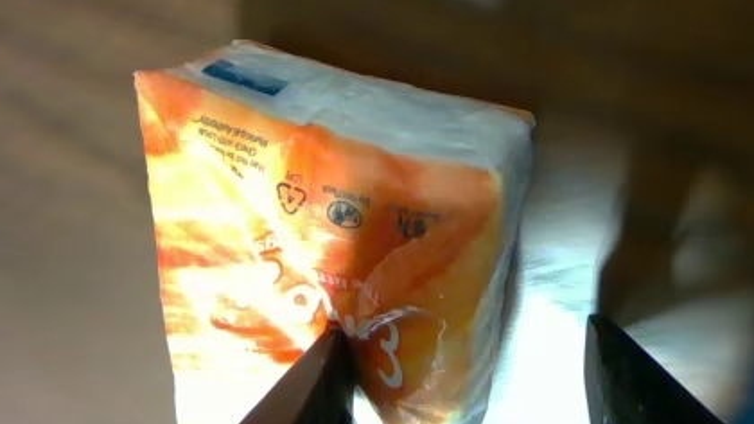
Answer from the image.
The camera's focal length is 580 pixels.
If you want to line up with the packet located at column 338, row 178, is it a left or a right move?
Left.
